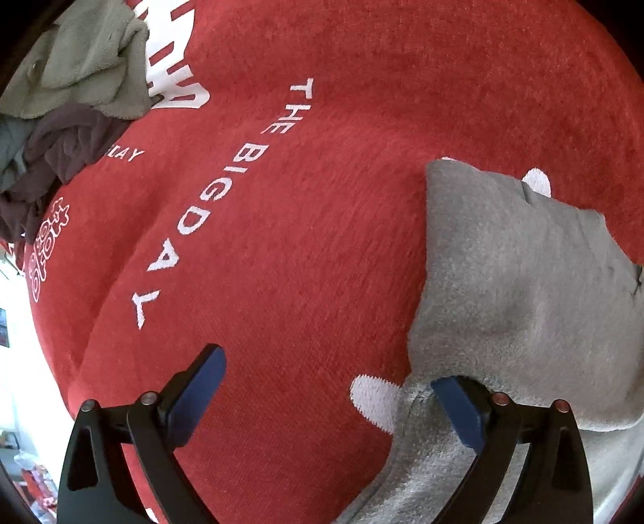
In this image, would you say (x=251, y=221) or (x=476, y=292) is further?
(x=251, y=221)

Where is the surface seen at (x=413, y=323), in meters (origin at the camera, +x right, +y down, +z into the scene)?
(0.042, 0.024, 0.108)

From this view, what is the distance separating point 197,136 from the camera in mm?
231

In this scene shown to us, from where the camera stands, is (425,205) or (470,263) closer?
(470,263)

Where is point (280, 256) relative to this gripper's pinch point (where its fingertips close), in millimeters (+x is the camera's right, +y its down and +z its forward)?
(-25, -44, 13)

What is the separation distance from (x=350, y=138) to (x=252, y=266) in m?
0.130

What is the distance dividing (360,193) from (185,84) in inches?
12.20

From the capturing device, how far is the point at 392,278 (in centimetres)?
12.6

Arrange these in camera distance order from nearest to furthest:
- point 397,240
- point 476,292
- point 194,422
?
point 194,422 → point 476,292 → point 397,240

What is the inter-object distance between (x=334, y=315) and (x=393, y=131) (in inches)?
6.35

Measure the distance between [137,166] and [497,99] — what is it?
39.2 centimetres

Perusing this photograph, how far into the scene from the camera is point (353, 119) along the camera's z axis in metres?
0.192

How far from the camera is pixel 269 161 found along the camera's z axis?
18.3 cm

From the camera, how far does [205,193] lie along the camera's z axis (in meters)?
0.184

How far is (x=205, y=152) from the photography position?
0.710ft

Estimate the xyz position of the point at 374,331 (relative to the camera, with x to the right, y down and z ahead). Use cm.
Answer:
(2.5, 2.8, 11.7)

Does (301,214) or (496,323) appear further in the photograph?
(301,214)

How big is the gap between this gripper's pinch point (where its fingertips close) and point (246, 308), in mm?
46

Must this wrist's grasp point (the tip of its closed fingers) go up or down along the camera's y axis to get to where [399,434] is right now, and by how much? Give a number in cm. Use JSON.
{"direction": "down", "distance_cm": 3.5}

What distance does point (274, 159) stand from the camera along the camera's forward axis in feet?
0.600

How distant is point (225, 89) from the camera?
22.4 centimetres

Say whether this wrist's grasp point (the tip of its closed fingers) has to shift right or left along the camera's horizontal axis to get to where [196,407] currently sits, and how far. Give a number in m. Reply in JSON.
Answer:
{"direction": "left", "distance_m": 0.046}

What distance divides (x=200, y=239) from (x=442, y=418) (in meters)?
0.181

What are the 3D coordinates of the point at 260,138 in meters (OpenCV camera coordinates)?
(-0.059, -0.126, 0.202)

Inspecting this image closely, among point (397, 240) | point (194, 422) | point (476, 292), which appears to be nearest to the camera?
point (194, 422)

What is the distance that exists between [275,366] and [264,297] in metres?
0.038

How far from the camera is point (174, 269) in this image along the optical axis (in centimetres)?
15.9
